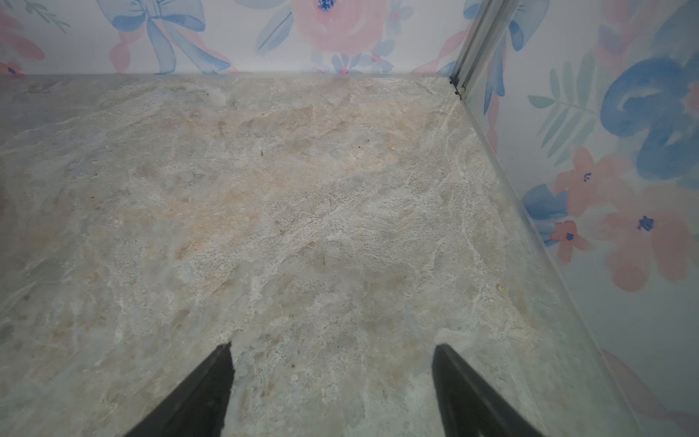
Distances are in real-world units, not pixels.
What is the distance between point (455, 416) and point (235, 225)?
24.6 cm

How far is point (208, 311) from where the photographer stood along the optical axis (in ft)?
0.739

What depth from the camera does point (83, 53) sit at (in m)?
0.391

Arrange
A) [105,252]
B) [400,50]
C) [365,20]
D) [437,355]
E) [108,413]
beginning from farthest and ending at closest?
[400,50] > [365,20] > [105,252] > [108,413] > [437,355]

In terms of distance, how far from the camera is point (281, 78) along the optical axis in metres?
0.402

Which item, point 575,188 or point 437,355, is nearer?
point 437,355

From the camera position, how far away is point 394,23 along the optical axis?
394 mm

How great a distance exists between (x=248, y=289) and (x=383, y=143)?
0.246 m

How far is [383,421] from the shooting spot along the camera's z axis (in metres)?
0.192

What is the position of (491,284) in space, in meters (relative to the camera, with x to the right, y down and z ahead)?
(0.164, 0.063, 0.249)

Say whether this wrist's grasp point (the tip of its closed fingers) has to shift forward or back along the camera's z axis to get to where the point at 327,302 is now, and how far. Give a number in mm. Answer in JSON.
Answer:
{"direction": "forward", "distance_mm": 140}

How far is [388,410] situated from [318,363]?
6.5cm

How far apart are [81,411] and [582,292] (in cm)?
49.6

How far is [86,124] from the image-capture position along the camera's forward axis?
335 mm

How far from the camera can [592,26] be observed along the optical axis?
26.5cm

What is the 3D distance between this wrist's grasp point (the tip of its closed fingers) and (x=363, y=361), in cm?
13.7

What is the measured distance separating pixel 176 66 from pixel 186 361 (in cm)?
43.9

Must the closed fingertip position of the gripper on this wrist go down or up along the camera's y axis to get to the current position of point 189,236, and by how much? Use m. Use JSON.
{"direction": "up", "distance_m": 0.033}

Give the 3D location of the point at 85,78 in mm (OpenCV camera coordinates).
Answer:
(-387, -209, 386)

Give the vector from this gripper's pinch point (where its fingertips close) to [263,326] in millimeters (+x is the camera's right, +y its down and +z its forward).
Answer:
(-60, 41, 127)

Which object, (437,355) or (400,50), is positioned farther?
(400,50)

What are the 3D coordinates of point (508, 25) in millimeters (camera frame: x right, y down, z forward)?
(270, -274, 370)

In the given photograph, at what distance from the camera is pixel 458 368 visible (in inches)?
3.06

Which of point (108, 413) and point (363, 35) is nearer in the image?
point (108, 413)

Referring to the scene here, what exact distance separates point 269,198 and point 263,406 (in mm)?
189

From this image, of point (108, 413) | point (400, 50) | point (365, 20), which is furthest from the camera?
point (400, 50)

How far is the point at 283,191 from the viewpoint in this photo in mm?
294
